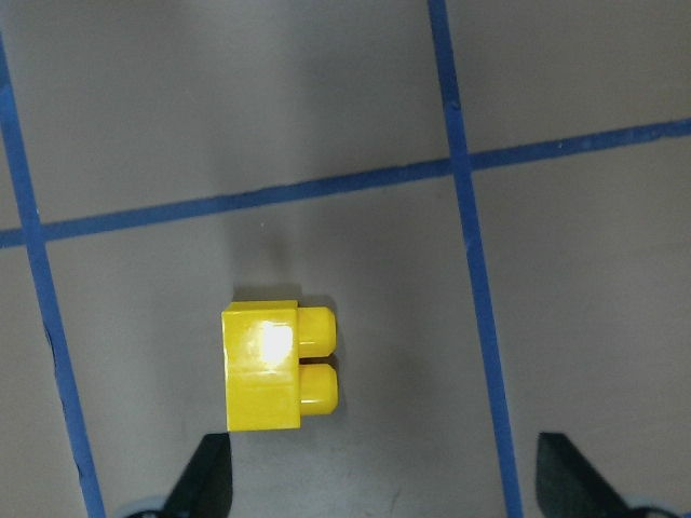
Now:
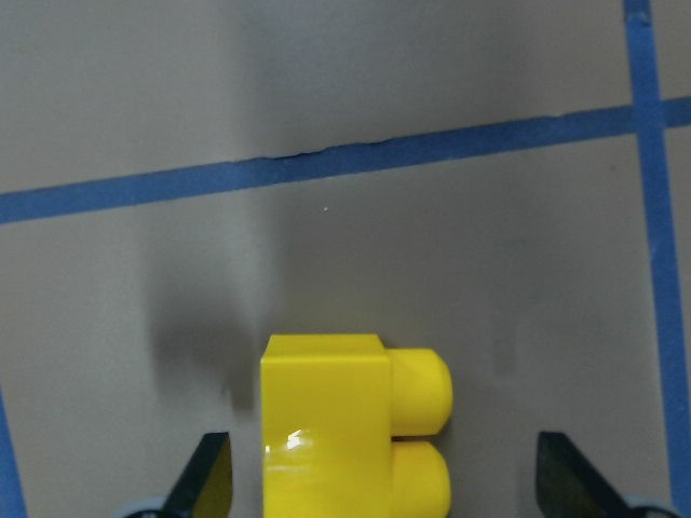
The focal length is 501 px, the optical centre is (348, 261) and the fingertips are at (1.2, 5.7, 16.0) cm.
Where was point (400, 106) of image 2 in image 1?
[306, 161]
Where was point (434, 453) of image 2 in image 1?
[328, 368]
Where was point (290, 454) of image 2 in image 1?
[240, 367]
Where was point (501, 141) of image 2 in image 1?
[369, 182]
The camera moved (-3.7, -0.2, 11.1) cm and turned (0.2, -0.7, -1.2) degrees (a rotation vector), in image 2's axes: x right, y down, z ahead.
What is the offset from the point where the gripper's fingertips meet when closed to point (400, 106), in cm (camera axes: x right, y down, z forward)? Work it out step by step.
Same point in image 1: (306, 161)
Lens distortion: small
Without the rotation = (306, 161) rotated by (-0.2, 0.7, 1.2) degrees = (314, 162)
Parallax in x = 314 − 400 = -86 px
Pixels from centre = 314 − 348 = -34 px
Depth = (focal length × move right − pixels from centre × move ahead) / parallax = (501 × (-3.7) − (-34) × 11.1) / (-86) = (-1853.7 − (-377.4)) / (-86) = -1476.3 / (-86) = 17.2 cm
Right of the camera = (x − centre x) × depth / focal length = (400 − 348) × 17.2 / 501 = 1.8 cm
Down from the camera = (y − centre y) × depth / focal length = (106 − 261) × 17.2 / 501 = -5.3 cm
Offset = (right, down, depth) − fingertips = (1.8, -5.3, 17.2) − (1.2, 5.7, 16.0) = (0.6, -11.0, 1.2) cm
Would closing now pinch that exact spot? no
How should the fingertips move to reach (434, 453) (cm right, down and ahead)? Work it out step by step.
Same point in image 1: (328, 368)
Lens distortion: small
Without the rotation = (328, 368) rotated by (-0.2, 0.7, 1.2) degrees = (332, 369)
Parallax in x = 332 − 434 = -102 px
Pixels from centre = 332 − 348 = -16 px
Depth = (focal length × move right − pixels from centre × move ahead) / parallax = (501 × (-3.7) − (-16) × 11.1) / (-102) = (-1853.7 − (-177.6)) / (-102) = -1676.1 / (-102) = 16.4 cm
Right of the camera = (x − centre x) × depth / focal length = (434 − 348) × 16.4 / 501 = 2.8 cm
Down from the camera = (y − centre y) × depth / focal length = (453 − 261) × 16.4 / 501 = 6.3 cm
Offset = (right, down, depth) − fingertips = (2.8, 6.3, 16.4) − (1.2, 5.7, 16.0) = (1.6, 0.6, 0.4) cm
Would closing now pinch that exact spot? yes
